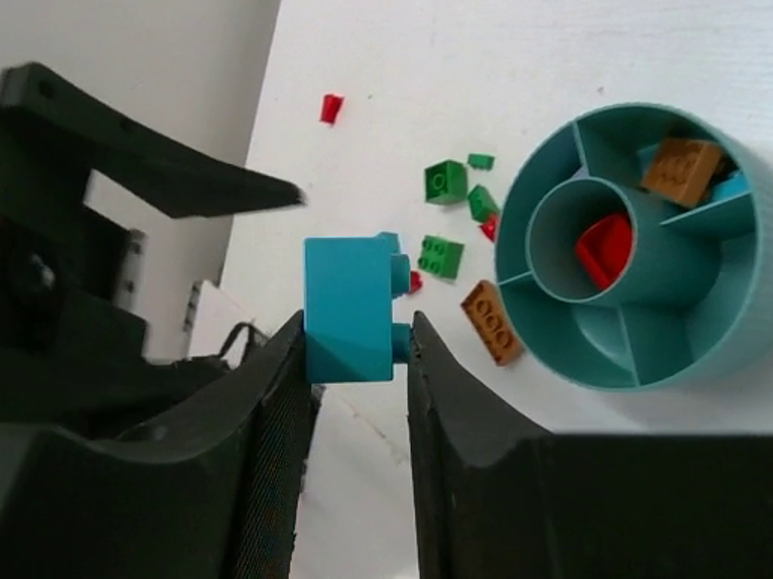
For someone being photographed and looking back at this camera, is the teal divided bowl at x=763, y=325 on their left or right? Answer: left
Suppose the teal divided bowl at x=763, y=325 and a cup placed at the exact middle of the image trade positions. Which way does the teal divided bowl at x=763, y=325 travel, left or right? Answer: left
A snug case is made for the teal divided bowl at x=763, y=325 and another for the blue brick at x=351, y=309. Which case should the gripper reach for to store the teal divided bowl at x=763, y=325, the smaller box or the bigger box? Answer: the bigger box
